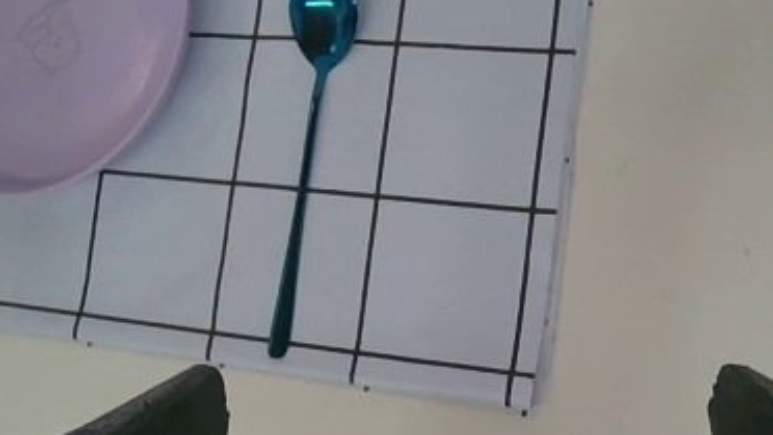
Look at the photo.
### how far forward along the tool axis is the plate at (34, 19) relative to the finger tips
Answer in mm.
around 340 millimetres

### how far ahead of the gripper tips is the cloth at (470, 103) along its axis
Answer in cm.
around 26 centimetres

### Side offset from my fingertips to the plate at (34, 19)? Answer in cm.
26 centimetres to the left

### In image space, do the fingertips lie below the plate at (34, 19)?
yes

